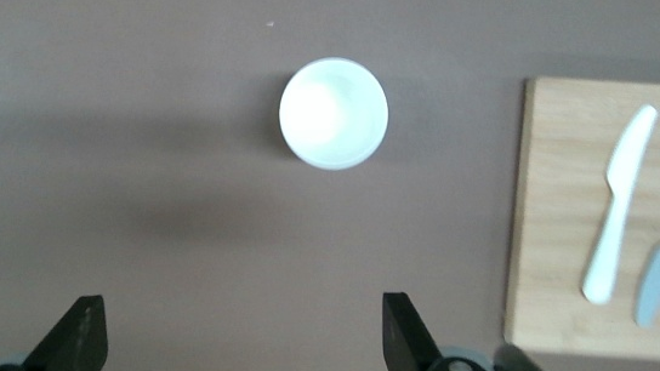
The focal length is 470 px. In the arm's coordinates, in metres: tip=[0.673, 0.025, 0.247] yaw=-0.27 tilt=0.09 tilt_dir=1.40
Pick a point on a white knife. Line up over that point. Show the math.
White knife: at (631, 146)
Where the gripper would land: (262, 190)
Gap right in the picture ≈ 0.315 m
Gap up in the picture ≈ 0.035 m
Picture right, in the arm's axes = (cos(yaw), sin(yaw)) = (cos(-0.27), sin(-0.27)) = (0.964, -0.267)
Picture up, in the arm's axes = (-sin(yaw), cos(yaw)) = (0.267, 0.964)
Move = gap right * picture right + gap up * picture up = 0.315 * (0.964, -0.267) + 0.035 * (0.267, 0.964) = (0.313, -0.050) m
New position = tip + move = (0.673, 0.025) + (0.313, -0.050) = (0.986, -0.025) m
Distance to move = sqrt(0.313^2 + (-0.050)^2) = 0.317 m
Lined up to begin with (within 0.02 m)? 0.317 >= 0.02, so no
